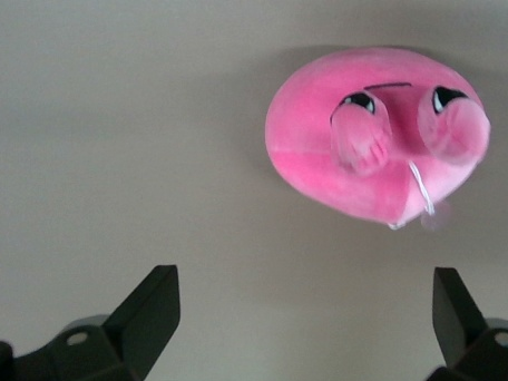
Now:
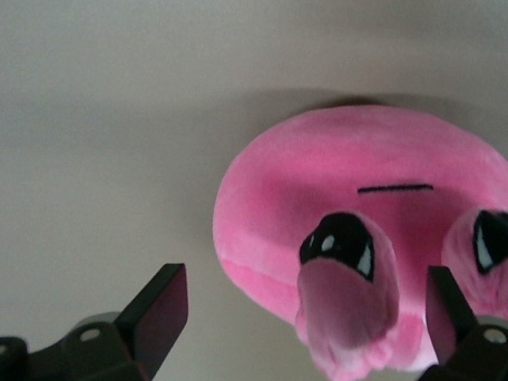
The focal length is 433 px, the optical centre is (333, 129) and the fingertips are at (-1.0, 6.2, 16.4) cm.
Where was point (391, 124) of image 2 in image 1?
[383, 53]
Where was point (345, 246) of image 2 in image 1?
[358, 99]
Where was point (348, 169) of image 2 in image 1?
[357, 77]
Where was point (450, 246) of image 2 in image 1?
[420, 107]
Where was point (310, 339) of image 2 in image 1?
[340, 148]
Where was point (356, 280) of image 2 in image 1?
[365, 112]
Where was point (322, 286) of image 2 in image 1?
[345, 117]
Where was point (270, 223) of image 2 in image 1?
[308, 116]
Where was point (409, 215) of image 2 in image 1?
[396, 99]
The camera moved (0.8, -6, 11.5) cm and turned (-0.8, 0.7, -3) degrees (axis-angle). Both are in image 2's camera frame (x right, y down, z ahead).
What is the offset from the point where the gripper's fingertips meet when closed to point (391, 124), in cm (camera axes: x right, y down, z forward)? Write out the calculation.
In image 1: (383, 53)
Lens distortion: small
With the camera's turn undone = (383, 53) rotated by (0.8, -0.7, 3) degrees = (382, 49)
Shift in y = 49 − 124 = -75 px
Pixels from centre = 49 − 129 = -80 px
Depth = (focal length × move down − pixels from centre × move ahead) / shift = (433 × (-6) − (-80) × 11.5) / (-75) = (-2598 − (-920)) / (-75) = -1678 / (-75) = 22.4 cm
Right of the camera = (x − centre x) × depth / focal length = (391 − 333) × 22.4 / 433 = 3.0 cm
Down from the camera = (y − centre y) × depth / focal length = (124 − 129) × 22.4 / 433 = -0.3 cm
Offset = (right, down, depth) − fingertips = (3.0, -0.3, 22.4) − (-1.0, 6.2, 16.4) = (4.0, -6.5, 6.0) cm
Between the fingers? no
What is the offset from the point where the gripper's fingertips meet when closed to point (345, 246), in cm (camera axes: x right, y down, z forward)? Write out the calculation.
In image 1: (358, 99)
Lens distortion: small
With the camera's turn undone = (358, 99) rotated by (0.8, -0.7, 3) degrees = (354, 94)
Shift in y = 94 − 246 = -152 px
Pixels from centre = 94 − 129 = -35 px
Depth = (focal length × move down − pixels from centre × move ahead) / shift = (433 × (-6) − (-35) × 11.5) / (-152) = (-2598 − (-402.5)) / (-152) = -2195.5 / (-152) = 14.4 cm
Right of the camera = (x − centre x) × depth / focal length = (345 − 333) × 14.4 / 433 = 0.4 cm
Down from the camera = (y − centre y) × depth / focal length = (246 − 129) × 14.4 / 433 = 3.9 cm
Offset = (right, down, depth) − fingertips = (0.4, 3.9, 14.4) − (-1.0, 6.2, 16.4) = (1.4, -2.3, -2.0) cm
Between the fingers? no
